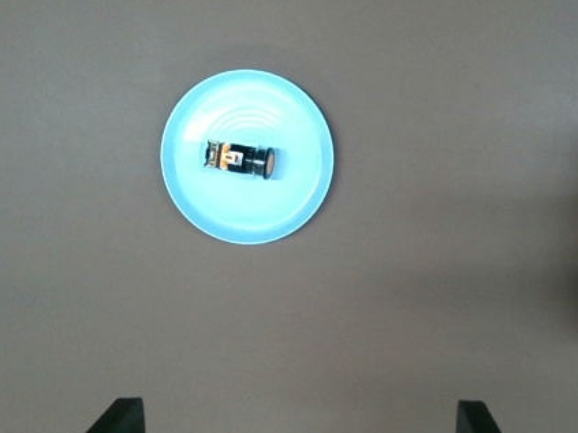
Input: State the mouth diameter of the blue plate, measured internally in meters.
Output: about 0.171 meters
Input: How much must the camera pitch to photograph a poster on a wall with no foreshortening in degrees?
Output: about 81 deg
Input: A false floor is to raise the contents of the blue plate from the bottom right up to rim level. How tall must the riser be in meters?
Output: about 0.010 meters
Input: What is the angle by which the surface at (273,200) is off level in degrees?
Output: about 2 deg
